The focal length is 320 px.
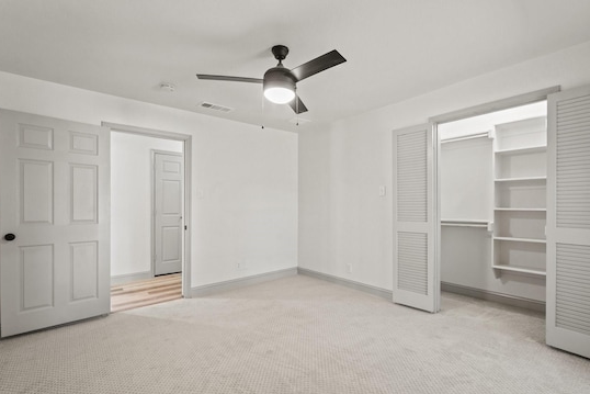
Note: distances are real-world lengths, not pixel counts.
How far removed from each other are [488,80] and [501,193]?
5.28ft

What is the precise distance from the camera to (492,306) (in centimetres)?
383

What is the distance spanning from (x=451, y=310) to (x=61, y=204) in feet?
14.8

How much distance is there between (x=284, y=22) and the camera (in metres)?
2.32

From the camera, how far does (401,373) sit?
2288mm

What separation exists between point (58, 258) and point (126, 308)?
1.03 m

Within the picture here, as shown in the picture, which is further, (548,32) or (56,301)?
(56,301)

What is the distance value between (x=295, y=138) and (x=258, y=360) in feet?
13.2

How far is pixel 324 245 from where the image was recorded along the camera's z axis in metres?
5.24

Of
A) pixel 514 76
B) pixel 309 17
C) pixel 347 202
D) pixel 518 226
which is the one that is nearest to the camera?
pixel 309 17

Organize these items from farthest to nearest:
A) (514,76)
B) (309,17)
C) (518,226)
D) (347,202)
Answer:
(347,202) → (518,226) → (514,76) → (309,17)

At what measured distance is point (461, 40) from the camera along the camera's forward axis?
8.43ft

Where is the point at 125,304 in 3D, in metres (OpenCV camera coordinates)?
(-2.19, 1.39, 4.08)

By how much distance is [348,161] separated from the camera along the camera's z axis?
4844 mm

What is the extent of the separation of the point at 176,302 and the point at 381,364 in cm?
284

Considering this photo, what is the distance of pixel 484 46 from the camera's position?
2681 mm

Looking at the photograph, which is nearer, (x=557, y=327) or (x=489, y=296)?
(x=557, y=327)

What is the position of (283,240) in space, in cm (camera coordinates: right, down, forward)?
(-20, 78, 553)

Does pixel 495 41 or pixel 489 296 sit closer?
pixel 495 41

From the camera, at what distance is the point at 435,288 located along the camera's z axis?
3609 millimetres

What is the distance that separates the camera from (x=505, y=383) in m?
2.14

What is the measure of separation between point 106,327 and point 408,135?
401cm

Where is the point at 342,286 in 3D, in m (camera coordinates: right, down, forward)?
(0.73, 1.39, 4.80)
